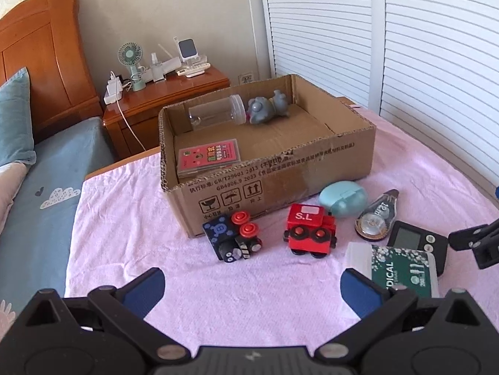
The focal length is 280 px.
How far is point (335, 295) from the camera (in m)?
0.240
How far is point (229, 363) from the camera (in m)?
0.053
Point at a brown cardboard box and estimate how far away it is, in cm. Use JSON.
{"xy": [278, 182], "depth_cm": 29.9}
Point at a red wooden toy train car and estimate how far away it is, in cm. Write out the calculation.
Pixel: (310, 229)
Edge pixels: (286, 226), (335, 234)
Size in the image = √((335 - 286)² + (234 - 226)²) = 50 px
Physical size ≈ 5.1 cm
Depth = focal length · physical size / size in the image = 280 · 5.1 / 50 = 28.6 cm
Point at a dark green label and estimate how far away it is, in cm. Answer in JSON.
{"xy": [402, 271], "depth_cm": 20.0}
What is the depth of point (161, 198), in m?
0.374
